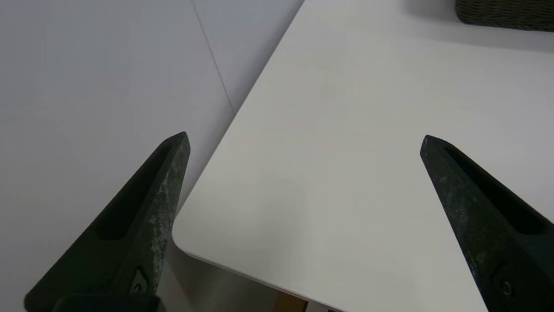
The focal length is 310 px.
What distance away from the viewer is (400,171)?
0.329m

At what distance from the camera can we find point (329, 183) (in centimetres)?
33.4

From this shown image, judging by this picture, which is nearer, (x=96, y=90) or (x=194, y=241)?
(x=96, y=90)

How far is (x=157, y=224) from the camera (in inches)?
3.44

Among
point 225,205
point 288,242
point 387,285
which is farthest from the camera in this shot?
point 225,205

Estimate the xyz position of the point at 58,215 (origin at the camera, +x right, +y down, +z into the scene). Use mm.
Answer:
(-162, 44, 232)

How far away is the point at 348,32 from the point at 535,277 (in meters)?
0.478

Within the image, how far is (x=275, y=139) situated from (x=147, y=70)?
162 mm

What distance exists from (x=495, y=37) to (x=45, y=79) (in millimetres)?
527

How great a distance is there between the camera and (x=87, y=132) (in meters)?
0.241

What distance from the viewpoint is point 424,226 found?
0.292 m

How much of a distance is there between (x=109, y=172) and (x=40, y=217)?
0.192 ft

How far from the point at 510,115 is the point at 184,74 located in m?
0.369

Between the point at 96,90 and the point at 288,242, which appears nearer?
the point at 96,90

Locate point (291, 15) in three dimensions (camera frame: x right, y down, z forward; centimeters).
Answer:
(2.6, -24.8, 54.6)

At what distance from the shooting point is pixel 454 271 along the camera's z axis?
0.872 ft

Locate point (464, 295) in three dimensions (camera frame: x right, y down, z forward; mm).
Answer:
(156, 116, 254)

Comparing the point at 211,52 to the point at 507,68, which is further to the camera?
the point at 507,68

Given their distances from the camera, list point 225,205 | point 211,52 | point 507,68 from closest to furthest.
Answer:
point 225,205 → point 211,52 → point 507,68

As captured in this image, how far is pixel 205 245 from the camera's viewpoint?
0.315 meters

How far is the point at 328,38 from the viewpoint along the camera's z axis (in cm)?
48.4

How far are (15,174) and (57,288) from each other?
0.616 ft

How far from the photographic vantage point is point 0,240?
0.662 feet
